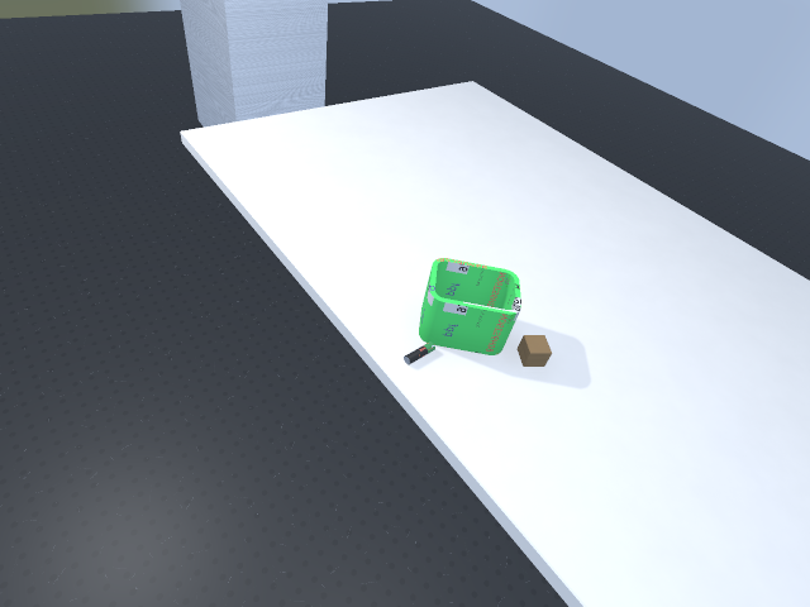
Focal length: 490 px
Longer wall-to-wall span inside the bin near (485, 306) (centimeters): 11.8 centimetres
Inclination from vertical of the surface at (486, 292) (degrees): 0 deg
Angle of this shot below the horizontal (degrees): 45 deg
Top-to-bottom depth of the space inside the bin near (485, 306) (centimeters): 8.5 centimetres
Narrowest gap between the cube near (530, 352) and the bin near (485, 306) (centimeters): 2.2 centimetres
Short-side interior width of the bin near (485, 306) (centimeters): 8.1 centimetres
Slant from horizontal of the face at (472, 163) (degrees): 0 deg
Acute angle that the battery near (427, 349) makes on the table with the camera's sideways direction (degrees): 40 deg
